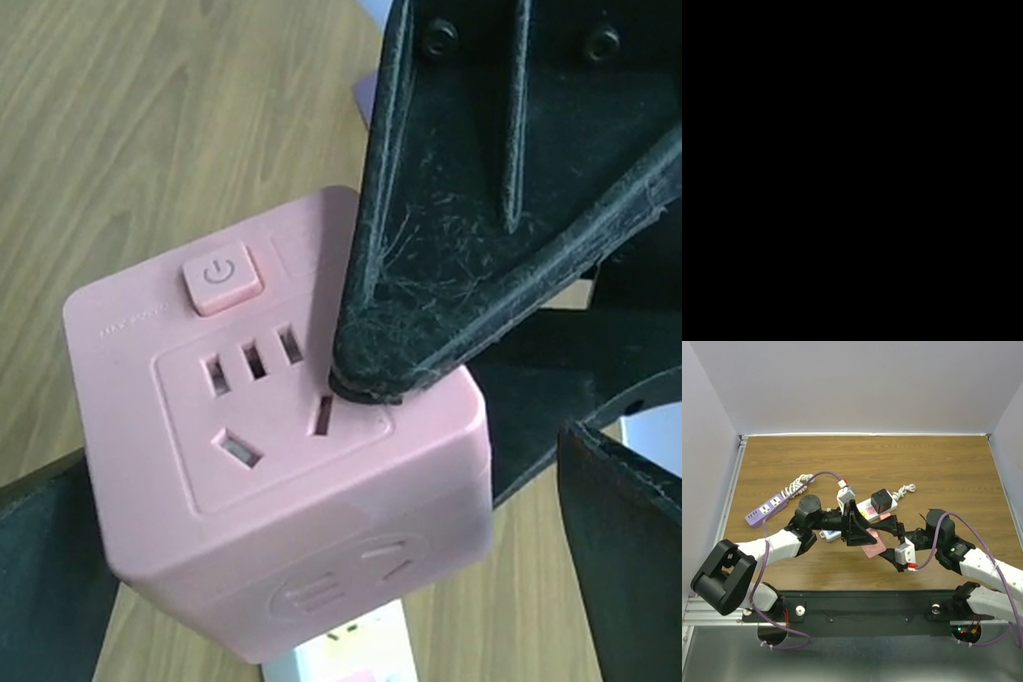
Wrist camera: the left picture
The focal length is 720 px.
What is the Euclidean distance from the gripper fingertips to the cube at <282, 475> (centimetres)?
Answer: About 5cm from the cube at <282, 475>.
